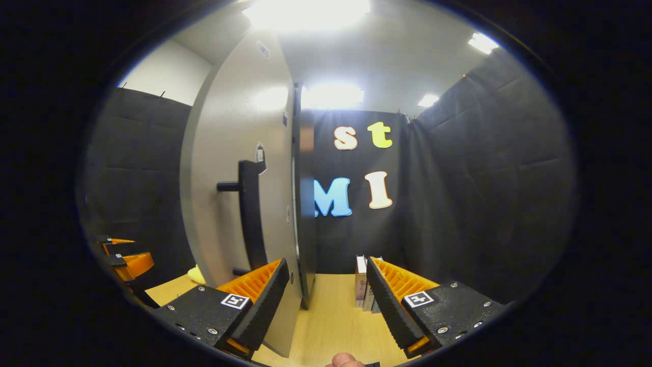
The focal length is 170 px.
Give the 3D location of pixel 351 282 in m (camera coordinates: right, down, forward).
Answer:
(0.120, 0.527, 0.670)

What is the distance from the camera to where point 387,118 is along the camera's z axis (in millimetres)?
1253

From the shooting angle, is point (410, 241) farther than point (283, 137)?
Yes

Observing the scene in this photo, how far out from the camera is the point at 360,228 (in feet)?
3.306

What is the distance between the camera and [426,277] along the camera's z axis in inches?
28.37

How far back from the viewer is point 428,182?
0.918 m

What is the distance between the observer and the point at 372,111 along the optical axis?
1285mm

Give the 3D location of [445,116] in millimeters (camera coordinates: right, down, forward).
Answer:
(753, -511, 734)

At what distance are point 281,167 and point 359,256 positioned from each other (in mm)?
883

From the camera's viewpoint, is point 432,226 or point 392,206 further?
point 392,206

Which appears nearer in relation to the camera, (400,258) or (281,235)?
(281,235)

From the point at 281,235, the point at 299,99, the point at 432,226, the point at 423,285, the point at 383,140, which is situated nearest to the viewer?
the point at 423,285

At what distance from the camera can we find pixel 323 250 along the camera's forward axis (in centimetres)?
97.5

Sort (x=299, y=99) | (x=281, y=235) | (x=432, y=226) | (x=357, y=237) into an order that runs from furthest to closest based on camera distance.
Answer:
(x=357, y=237) → (x=432, y=226) → (x=299, y=99) → (x=281, y=235)

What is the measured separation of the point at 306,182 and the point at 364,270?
1.247 feet

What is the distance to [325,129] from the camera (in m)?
1.244

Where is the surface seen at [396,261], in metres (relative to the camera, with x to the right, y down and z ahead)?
(0.479, 0.581, 0.945)

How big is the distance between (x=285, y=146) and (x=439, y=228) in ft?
3.095

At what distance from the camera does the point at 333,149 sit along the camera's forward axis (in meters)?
1.183

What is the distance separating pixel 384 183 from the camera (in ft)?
3.577

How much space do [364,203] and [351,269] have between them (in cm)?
51.1

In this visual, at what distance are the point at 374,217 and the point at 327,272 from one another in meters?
0.515

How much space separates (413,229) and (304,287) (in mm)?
812
